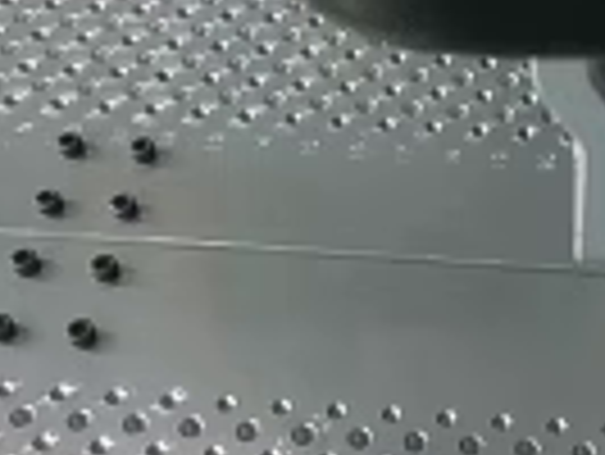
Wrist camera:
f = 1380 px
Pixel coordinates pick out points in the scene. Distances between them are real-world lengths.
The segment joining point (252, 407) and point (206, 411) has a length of 1.6 centimeters.
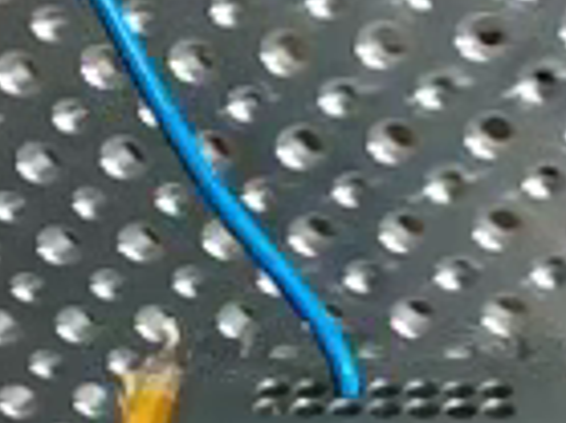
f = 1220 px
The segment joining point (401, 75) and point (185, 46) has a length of 4.6 centimeters.
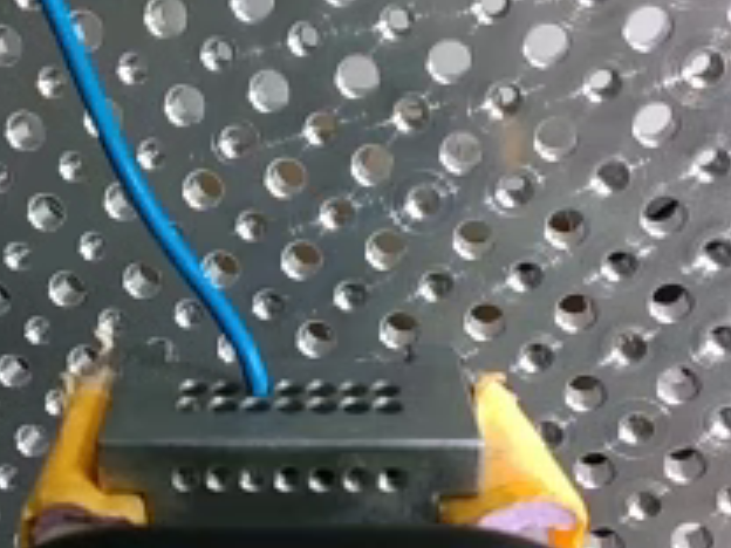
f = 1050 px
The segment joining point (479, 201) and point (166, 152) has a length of 7.2 centimeters.
